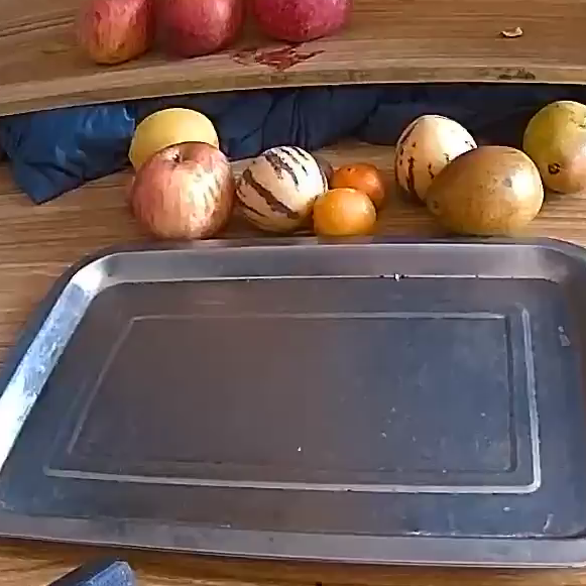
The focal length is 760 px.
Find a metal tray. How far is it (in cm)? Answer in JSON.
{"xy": [356, 400], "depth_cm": 33.7}
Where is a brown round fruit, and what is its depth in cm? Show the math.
Pixel: (490, 192)
Edges: (429, 190), (543, 190)
Size in pixels = 543 - 429 = 114 px
Real size ≈ 6.2 cm
Depth = focal length * real size / size in pixels = 760 * 6.2 / 114 = 41.3 cm
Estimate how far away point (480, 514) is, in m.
0.285
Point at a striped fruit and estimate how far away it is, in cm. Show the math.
Pixel: (277, 192)
Edges: (257, 227), (301, 150)
Size in pixels = sqrt((301 - 257)^2 + (227 - 150)^2) = 89 px
Real size ≈ 5.1 cm
Depth = focal length * real size / size in pixels = 760 * 5.1 / 89 = 43.6 cm
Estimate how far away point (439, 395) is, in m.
0.335
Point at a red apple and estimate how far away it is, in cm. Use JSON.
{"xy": [199, 9], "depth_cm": 47.7}
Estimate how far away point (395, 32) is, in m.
0.507
